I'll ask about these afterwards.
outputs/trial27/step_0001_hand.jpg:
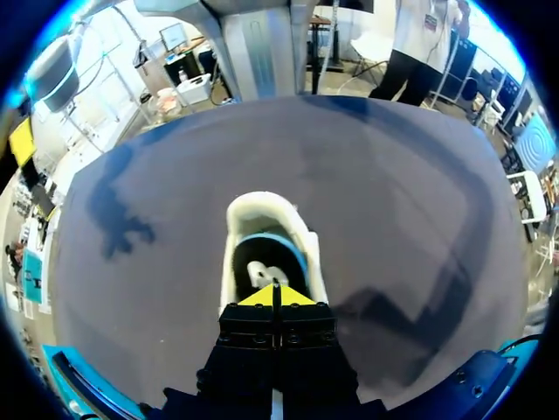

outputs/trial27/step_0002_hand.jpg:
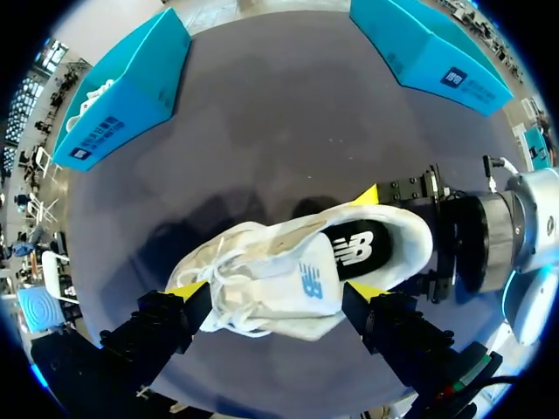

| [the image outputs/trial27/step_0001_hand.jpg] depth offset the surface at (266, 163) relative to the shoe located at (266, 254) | 0.150 meters. |
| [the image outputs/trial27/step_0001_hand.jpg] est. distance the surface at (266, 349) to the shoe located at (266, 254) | 0.069 meters. |
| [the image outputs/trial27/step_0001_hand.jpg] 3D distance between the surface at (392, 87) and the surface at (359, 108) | 0.877 meters. |
